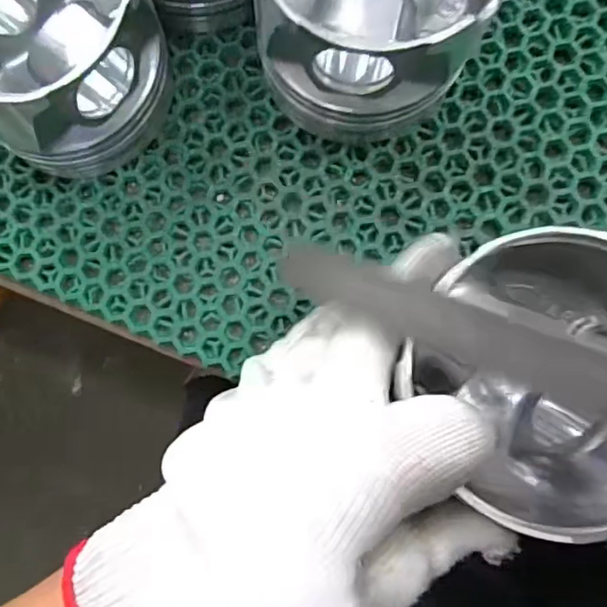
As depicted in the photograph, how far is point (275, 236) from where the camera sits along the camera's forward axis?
0.24m

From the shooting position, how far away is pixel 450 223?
24.6cm

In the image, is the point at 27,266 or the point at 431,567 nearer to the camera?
the point at 431,567

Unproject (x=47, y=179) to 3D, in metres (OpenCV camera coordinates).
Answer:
(-0.121, -0.058, 0.240)

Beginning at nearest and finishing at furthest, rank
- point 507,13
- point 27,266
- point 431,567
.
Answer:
1. point 431,567
2. point 27,266
3. point 507,13

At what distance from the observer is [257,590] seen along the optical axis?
153 millimetres

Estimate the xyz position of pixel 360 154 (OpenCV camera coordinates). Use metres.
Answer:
(0.023, -0.065, 0.248)

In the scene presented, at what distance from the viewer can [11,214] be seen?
23.6 centimetres

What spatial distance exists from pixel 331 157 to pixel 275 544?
0.17 meters

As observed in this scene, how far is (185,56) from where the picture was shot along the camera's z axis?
24.9 cm

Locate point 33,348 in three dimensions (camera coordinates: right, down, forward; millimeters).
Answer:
(-519, 88, 960)

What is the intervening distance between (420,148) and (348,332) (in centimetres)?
10.7

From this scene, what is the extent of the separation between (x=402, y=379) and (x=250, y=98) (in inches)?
6.07

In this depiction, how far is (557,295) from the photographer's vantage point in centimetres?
20.3

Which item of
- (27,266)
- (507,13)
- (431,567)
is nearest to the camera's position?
(431,567)

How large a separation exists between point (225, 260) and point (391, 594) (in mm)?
145

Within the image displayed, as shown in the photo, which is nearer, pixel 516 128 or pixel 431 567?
pixel 431 567

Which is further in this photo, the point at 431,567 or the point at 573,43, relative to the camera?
the point at 573,43

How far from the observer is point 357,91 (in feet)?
0.67

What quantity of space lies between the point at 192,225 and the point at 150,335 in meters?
0.05

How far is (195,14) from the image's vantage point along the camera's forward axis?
25.3 centimetres

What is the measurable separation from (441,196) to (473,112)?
4.0 cm

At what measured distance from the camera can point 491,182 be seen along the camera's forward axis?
0.25 metres
